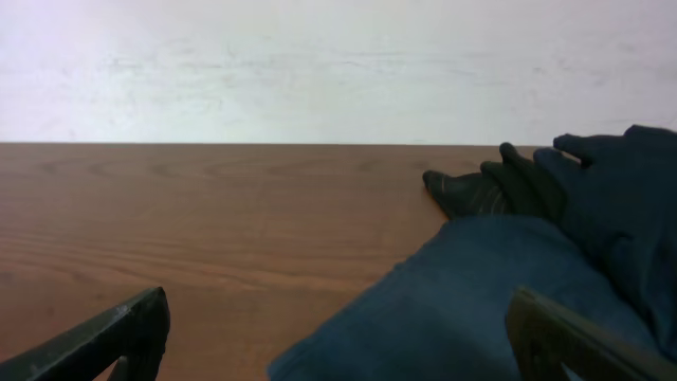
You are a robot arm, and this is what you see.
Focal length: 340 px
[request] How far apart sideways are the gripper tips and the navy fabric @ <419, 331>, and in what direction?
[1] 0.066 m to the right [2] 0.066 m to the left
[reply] 1
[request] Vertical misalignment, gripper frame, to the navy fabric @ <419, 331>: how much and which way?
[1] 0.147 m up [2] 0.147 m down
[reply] 2
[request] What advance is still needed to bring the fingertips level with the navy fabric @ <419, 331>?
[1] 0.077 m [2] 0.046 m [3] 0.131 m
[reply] 3
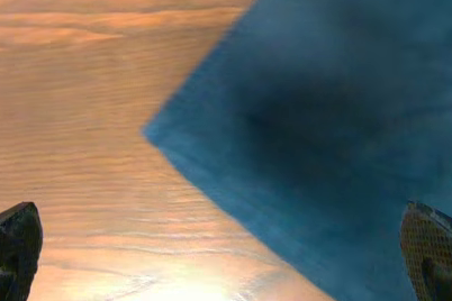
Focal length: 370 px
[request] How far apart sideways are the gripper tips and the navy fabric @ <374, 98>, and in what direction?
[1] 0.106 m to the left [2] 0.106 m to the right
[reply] 2
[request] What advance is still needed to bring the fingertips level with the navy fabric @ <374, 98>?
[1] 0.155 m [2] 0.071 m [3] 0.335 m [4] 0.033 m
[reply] 1
